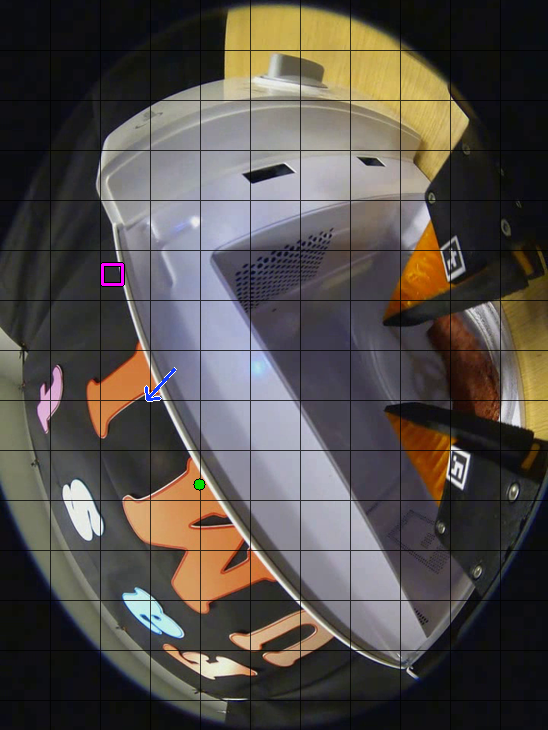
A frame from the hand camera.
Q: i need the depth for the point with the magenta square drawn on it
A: about 54.2 cm
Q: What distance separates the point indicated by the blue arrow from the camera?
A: about 48.5 cm
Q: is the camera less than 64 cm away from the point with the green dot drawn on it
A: yes
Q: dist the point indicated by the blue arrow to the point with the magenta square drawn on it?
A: about 42.6 cm
